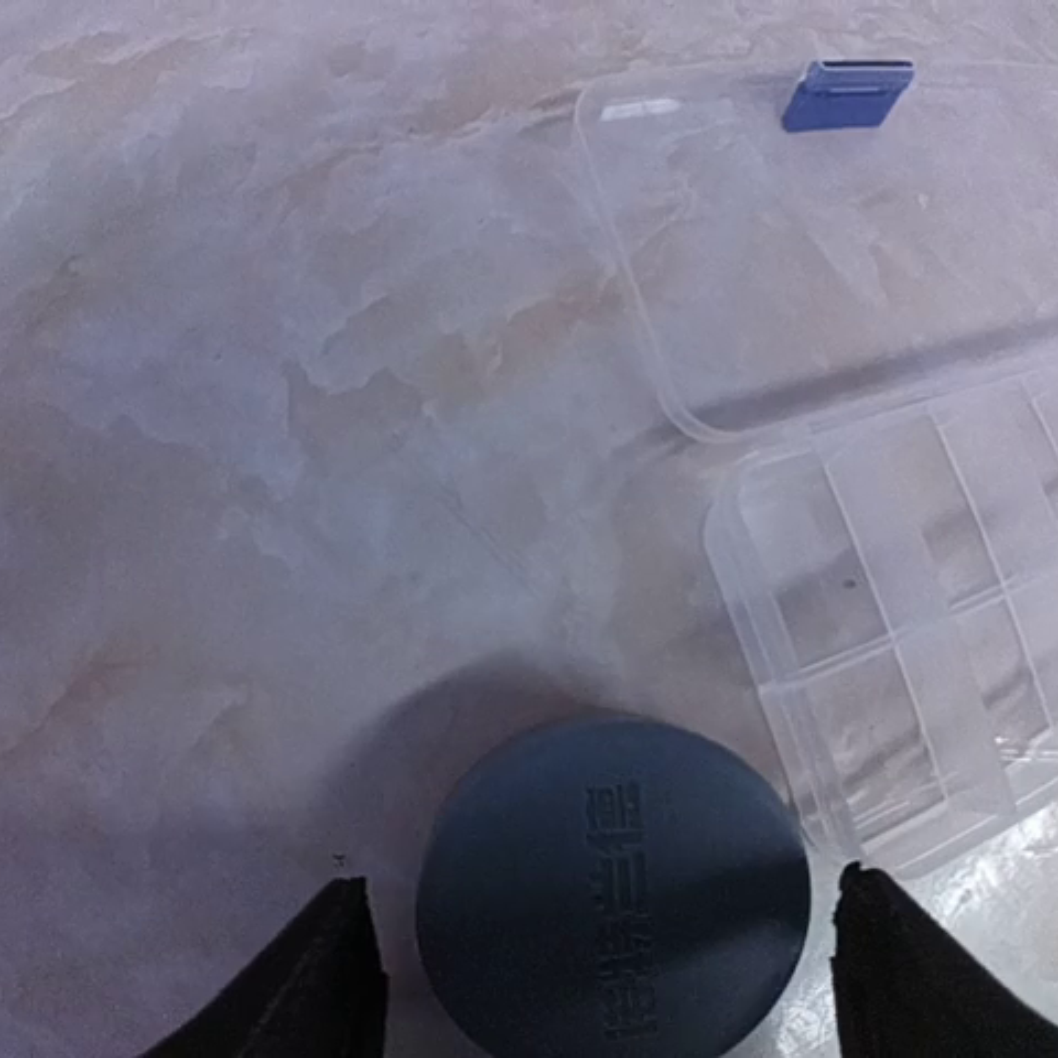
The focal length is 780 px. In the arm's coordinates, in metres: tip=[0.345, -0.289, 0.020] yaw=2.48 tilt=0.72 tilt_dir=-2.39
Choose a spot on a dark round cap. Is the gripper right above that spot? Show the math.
Dark round cap: at (618, 880)
Where the gripper would land: (606, 915)
Offset right in the image ≈ 0.001 m
Offset up in the image ≈ 0.006 m
Image right, in the arm's axes = (cos(yaw), sin(yaw)) = (cos(2.48), sin(2.48)) = (-0.789, 0.614)
Image up, in the arm's axes = (-sin(yaw), cos(yaw)) = (-0.614, -0.789)
Move = offset right × image right + offset up × image up = 0.001 × (-0.789, 0.614) + 0.006 × (-0.614, -0.789) = (-0.004, -0.004) m
Goal = tip + move = (0.345, -0.289) + (-0.004, -0.004) = (0.341, -0.293) m
Distance to move = √((-0.004)² + (-0.004)²) = 0.006 m
Lined up (within 0.02 m)? 0.006 < 0.02, so yes
